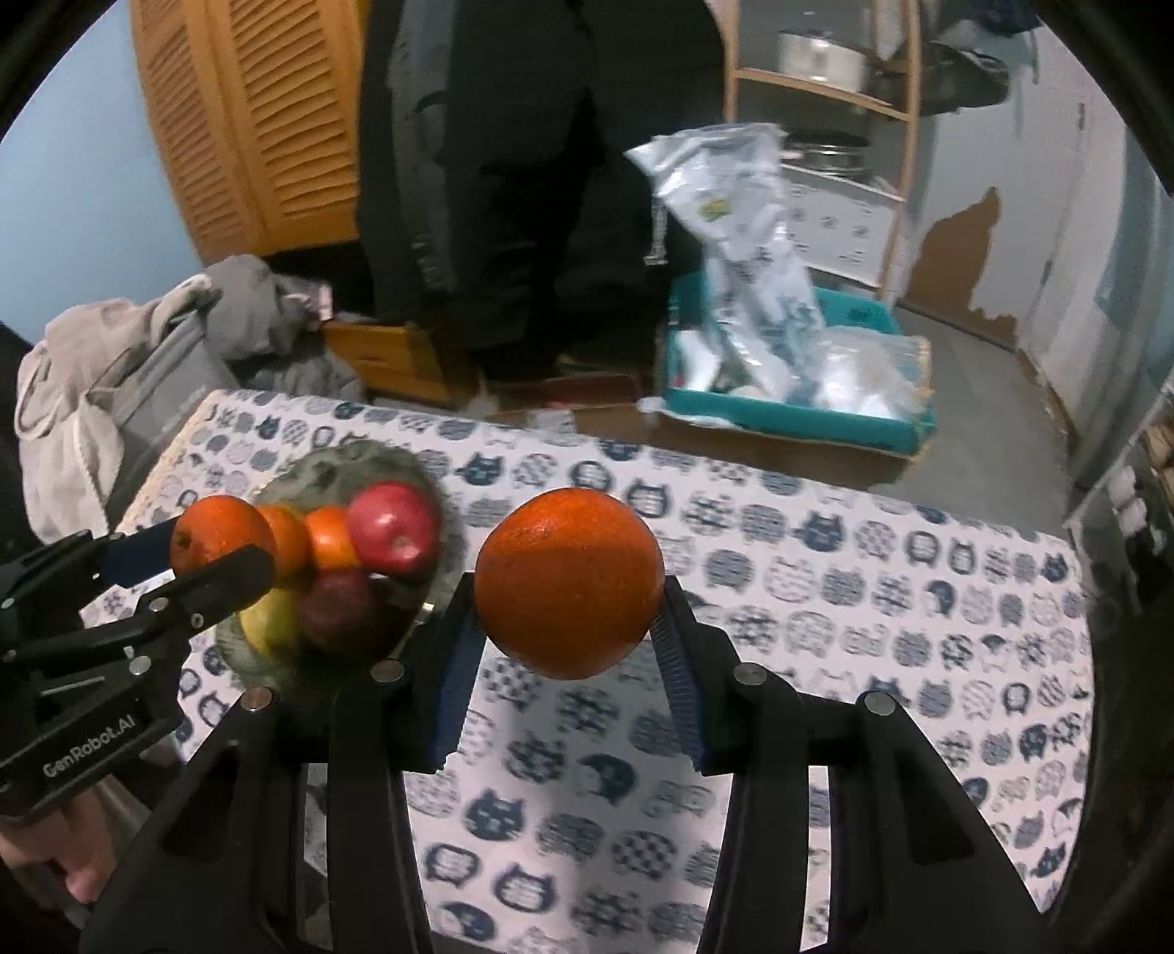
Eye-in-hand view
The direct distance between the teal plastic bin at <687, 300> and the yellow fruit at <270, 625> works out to 24.4 inches.
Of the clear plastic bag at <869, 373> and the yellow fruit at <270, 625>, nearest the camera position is the yellow fruit.
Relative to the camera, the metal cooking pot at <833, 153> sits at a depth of 20.3 inches.
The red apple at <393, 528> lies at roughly 11.7 inches from the camera.
